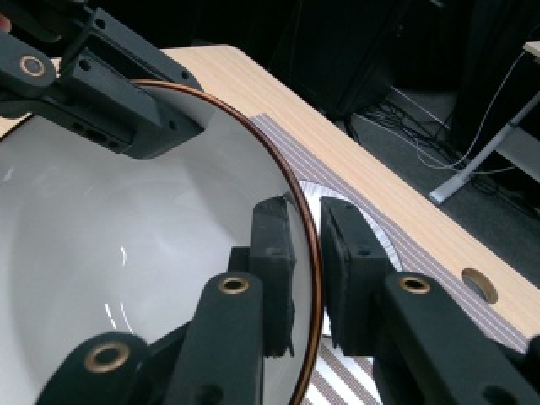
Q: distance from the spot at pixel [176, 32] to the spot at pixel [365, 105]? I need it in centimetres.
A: Roughly 104.0 cm.
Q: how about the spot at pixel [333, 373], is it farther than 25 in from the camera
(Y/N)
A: N.
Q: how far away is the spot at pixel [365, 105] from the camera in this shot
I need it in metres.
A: Roughly 2.006 m.
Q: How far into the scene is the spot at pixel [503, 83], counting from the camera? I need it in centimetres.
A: Roughly 173.9 cm.
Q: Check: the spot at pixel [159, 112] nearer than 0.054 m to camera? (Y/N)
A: N.
